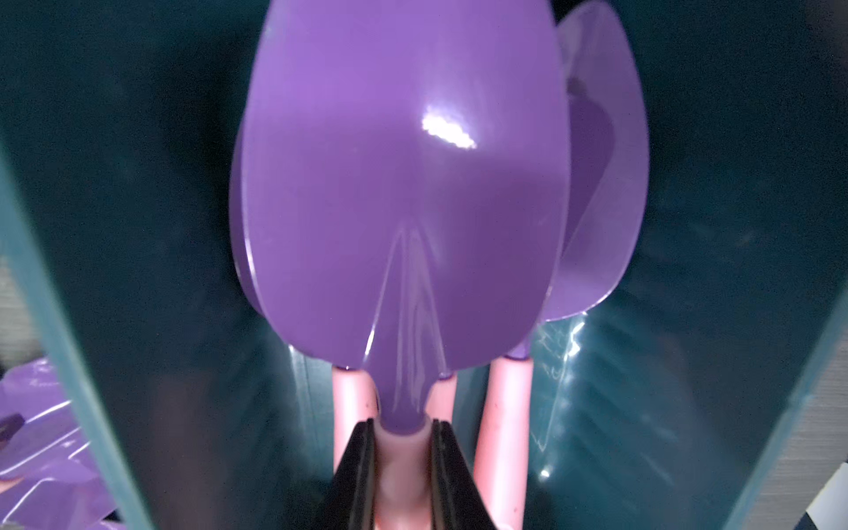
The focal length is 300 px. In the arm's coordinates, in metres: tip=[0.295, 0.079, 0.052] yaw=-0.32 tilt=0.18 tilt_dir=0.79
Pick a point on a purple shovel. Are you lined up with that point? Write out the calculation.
Purple shovel: pixel (403, 183)
Going straight down, the gripper lands at: (410, 436)
Gap right in the image: about -0.002 m
Gap up in the image: about 0.074 m
Image right, in the arm's axes = (cos(yaw), sin(yaw)) = (cos(-0.32), sin(-0.32)) = (0.949, -0.315)
Image up, in the arm's axes = (-sin(yaw), cos(yaw)) = (0.315, 0.949)
Move = gap right * image right + gap up * image up = -0.002 * (0.949, -0.315) + 0.074 * (0.315, 0.949) = (0.021, 0.071) m
Goal = tip + move = (0.295, 0.079) + (0.021, 0.071) = (0.316, 0.150) m
Distance to move = sqrt(0.021^2 + 0.071^2) = 0.074 m
Lined up (within 0.02 m)? 0.074 >= 0.02, so no
